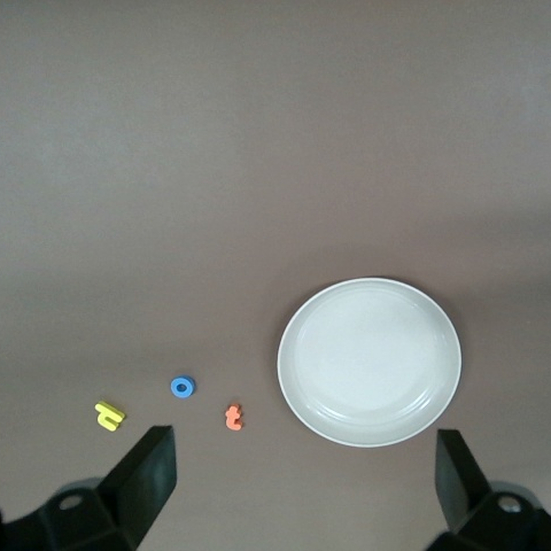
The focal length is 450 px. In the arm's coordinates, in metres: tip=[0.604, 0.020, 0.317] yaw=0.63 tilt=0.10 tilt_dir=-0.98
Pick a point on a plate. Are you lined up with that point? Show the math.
Plate: pixel (371, 350)
Spot straight below the gripper: (326, 268)
Error right in the picture ≈ 0.048 m
Error up in the picture ≈ -0.093 m
Picture right, in the arm's axes = (cos(yaw), sin(yaw)) = (cos(0.63), sin(0.63)) = (0.808, 0.589)
Picture up, in the arm's axes = (-sin(yaw), cos(yaw)) = (-0.589, 0.808)
Move = error right · picture right + error up · picture up = 0.048 · (0.808, 0.589) + (-0.093) · (-0.589, 0.808) = (0.094, -0.047) m
New position = tip + move = (0.604, 0.020) + (0.094, -0.047) = (0.698, -0.027) m
Length of the move = √(0.094² + (-0.047)²) = 0.105 m
Lined up (within 0.02 m)? 0.105 ≥ 0.02, so no
